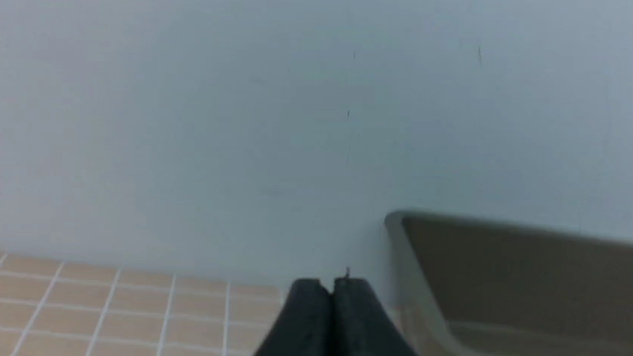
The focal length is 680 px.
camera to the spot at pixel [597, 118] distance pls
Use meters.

0.58 m

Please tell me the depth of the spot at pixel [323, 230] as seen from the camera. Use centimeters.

59 cm

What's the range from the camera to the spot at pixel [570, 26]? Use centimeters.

54 cm

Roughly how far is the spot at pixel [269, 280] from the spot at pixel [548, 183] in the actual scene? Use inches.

10 in

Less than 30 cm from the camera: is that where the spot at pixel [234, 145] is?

Nope

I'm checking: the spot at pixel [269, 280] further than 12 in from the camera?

Yep

